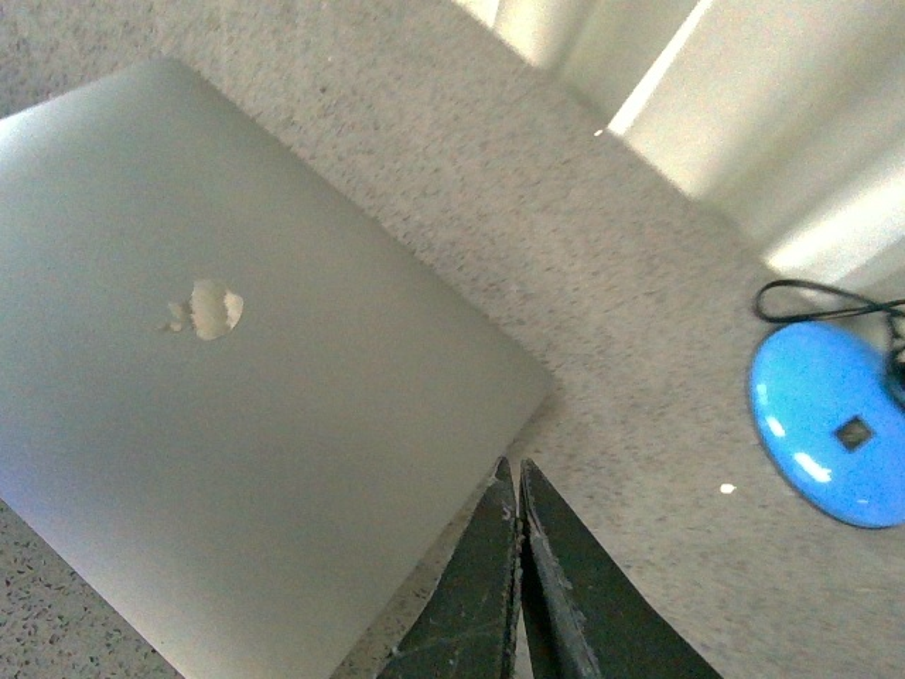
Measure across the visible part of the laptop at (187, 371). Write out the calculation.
True size ≈ 21.6 cm
Edge pixels: (45, 539), (338, 194)
Size in pixels = sqrt((338 - 45)^2 + (539 - 194)^2) = 453 px
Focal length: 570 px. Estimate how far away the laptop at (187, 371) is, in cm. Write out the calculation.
Depth = focal length * true size / size in pixels = 570 * 21.6 / 453 = 27.2 cm
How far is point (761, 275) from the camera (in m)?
0.409
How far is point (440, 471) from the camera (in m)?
0.272
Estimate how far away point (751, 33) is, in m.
0.330
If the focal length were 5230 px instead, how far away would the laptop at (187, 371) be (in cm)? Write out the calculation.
Depth = focal length * true size / size in pixels = 5230 * 21.6 / 453 = 249.4 cm
